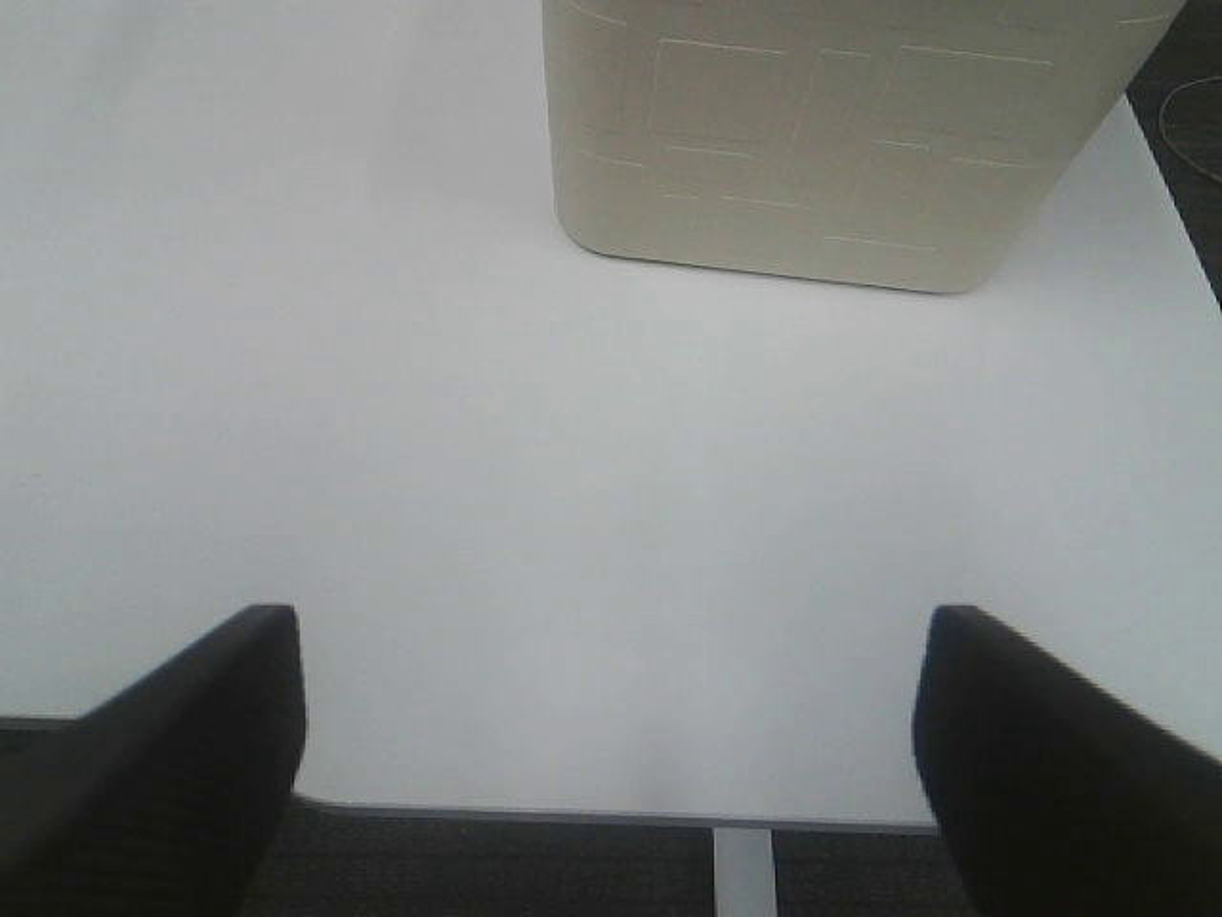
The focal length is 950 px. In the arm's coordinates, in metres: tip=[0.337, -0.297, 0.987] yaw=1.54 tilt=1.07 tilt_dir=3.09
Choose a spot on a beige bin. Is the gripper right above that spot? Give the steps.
Beige bin: pixel (841, 132)
Where the gripper would land: below the image
Error right in the image ≈ 0.099 m
Error up in the image ≈ 0.280 m
Image right, in the arm's axes = (cos(yaw), sin(yaw)) = (cos(1.54), sin(1.54)) = (0.031, 1.000)
Image up, in the arm's axes = (-sin(yaw), cos(yaw)) = (-1.000, 0.031)
Move = error right × image right + error up × image up = 0.099 × (0.031, 1.000) + 0.280 × (-1.000, 0.031) = (-0.277, 0.108) m
Goal = tip + move = (0.337, -0.297) + (-0.277, 0.108) = (0.060, -0.189) m
Distance to move = √((-0.277)² + 0.108²) = 0.297 m
Lined up (within 0.02 m)? 0.297 ≥ 0.02, so no
